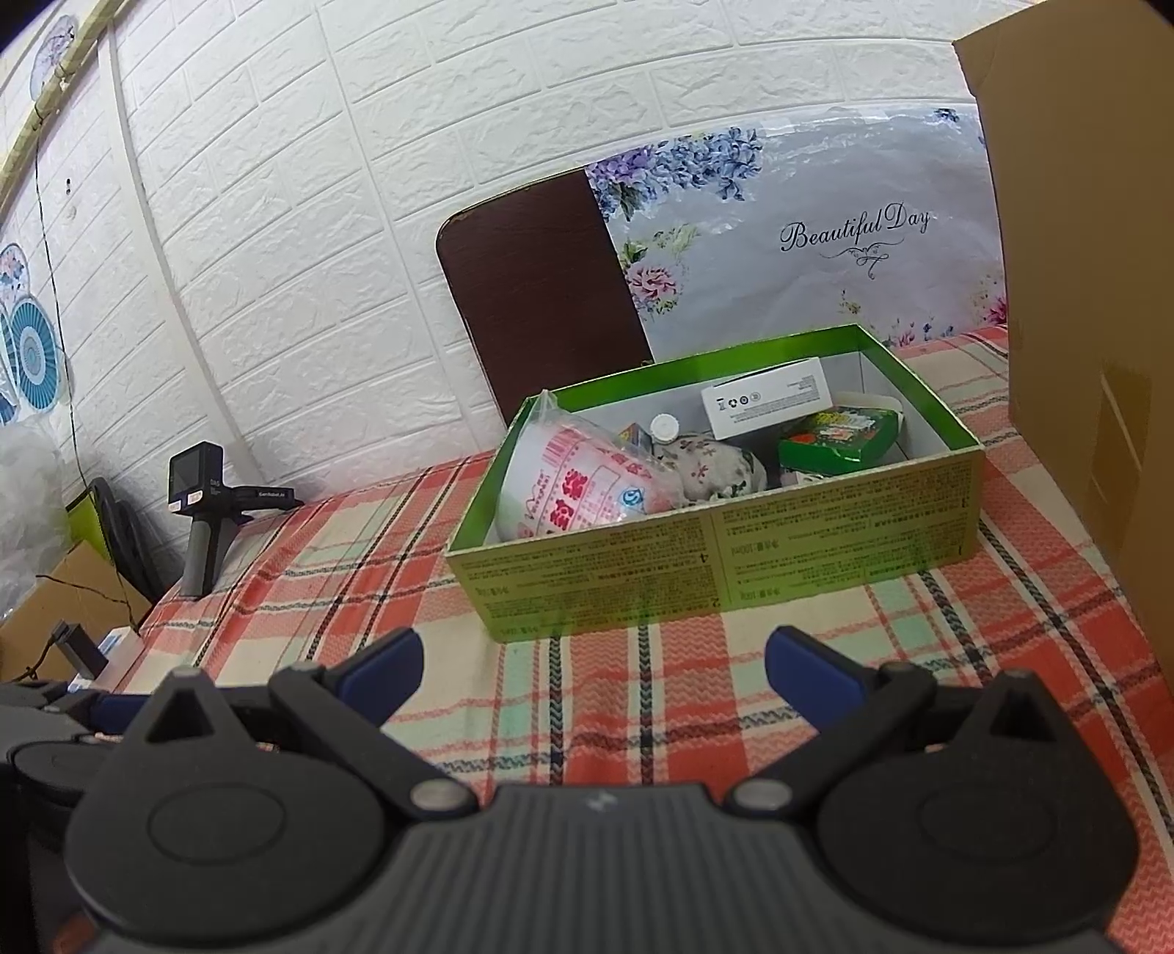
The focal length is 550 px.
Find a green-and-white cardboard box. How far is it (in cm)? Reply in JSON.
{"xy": [899, 518], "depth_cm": 23.2}
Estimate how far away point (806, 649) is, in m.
0.108
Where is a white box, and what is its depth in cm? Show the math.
Position in the image: (784, 392)
Edges: (759, 372), (774, 424)
Size in the image = √((774 − 759)² + (424 − 372)²) = 54 px
Physical size ≈ 3.2 cm
Depth = focal length × physical size / size in the image = 550 × 3.2 / 54 = 32.6 cm
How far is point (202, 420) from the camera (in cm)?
60.2
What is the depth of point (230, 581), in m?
0.499
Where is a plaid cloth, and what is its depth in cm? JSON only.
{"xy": [670, 700], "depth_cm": 23.5}
